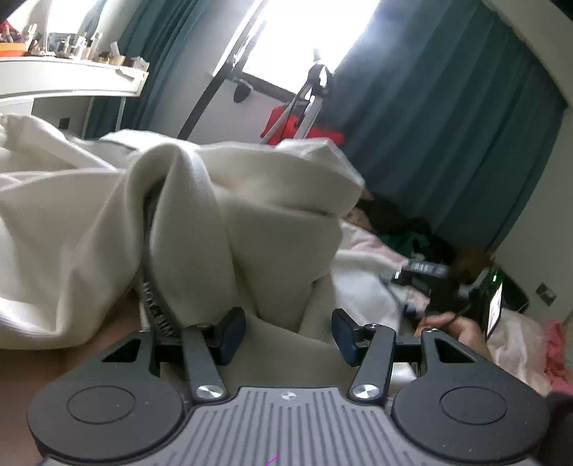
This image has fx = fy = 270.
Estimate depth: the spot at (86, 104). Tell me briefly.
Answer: Estimated at 1.18 meters.
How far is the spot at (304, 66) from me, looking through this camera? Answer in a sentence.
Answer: It's roughly 1.39 meters from the lens.
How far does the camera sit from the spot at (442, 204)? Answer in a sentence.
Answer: Its depth is about 1.44 meters.
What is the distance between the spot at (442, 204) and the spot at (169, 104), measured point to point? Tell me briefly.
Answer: Roughly 1.85 meters.
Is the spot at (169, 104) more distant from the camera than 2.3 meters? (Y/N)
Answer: N
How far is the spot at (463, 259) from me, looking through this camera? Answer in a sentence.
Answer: Its depth is about 1.36 meters.
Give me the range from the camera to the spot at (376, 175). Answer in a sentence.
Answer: It's 1.46 meters away.
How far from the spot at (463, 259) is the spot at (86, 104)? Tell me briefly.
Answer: Just about 2.57 meters.
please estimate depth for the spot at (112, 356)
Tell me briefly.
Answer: 0.07 meters, roughly.
